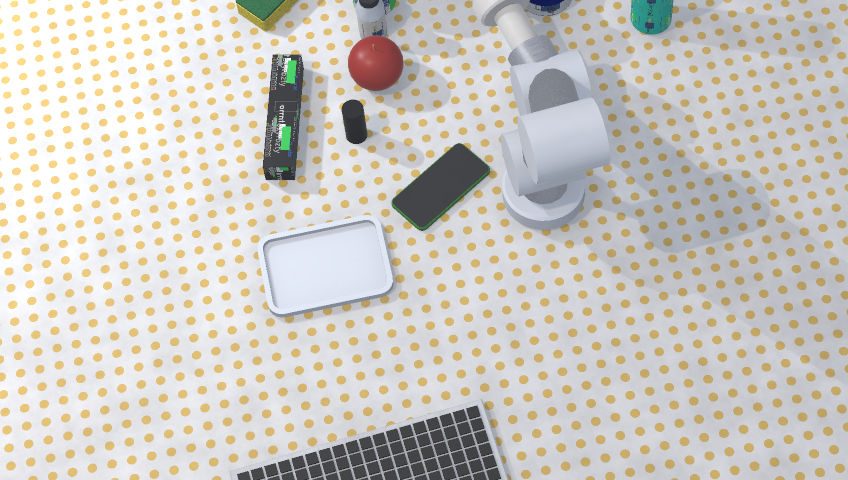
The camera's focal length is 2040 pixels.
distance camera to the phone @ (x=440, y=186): 3.0 metres
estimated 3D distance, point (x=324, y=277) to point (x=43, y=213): 0.4 metres
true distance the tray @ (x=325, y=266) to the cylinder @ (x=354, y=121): 0.2 metres
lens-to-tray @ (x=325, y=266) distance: 2.9 metres
